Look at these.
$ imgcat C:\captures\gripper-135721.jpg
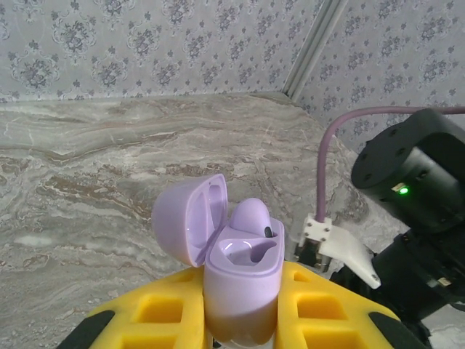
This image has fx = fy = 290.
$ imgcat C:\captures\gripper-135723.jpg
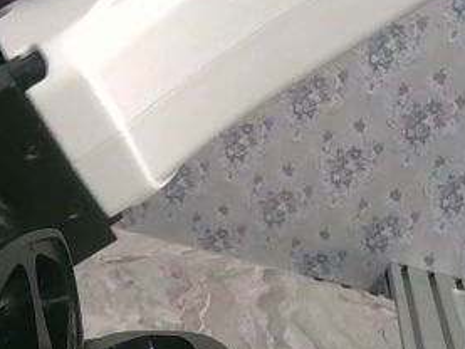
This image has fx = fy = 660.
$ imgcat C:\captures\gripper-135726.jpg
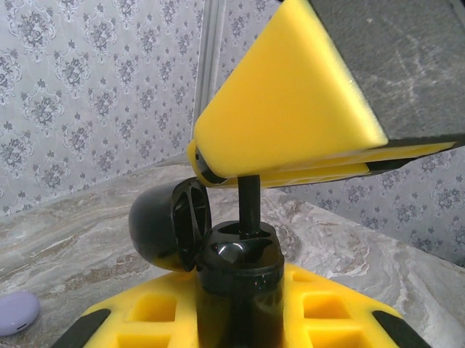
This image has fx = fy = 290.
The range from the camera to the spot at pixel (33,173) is 0.518 m.
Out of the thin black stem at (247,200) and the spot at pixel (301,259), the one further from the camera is the spot at pixel (301,259).
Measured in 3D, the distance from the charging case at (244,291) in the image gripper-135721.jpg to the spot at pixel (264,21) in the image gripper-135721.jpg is 0.717 m.
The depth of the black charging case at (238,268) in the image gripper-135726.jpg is 0.064 m.
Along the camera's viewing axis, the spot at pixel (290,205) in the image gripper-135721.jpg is 0.481 m out.
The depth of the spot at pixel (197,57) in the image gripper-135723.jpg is 0.186 m.
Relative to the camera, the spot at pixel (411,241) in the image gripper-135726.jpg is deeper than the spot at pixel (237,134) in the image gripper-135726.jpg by 0.594 m.
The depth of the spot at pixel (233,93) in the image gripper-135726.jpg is 0.063 m.
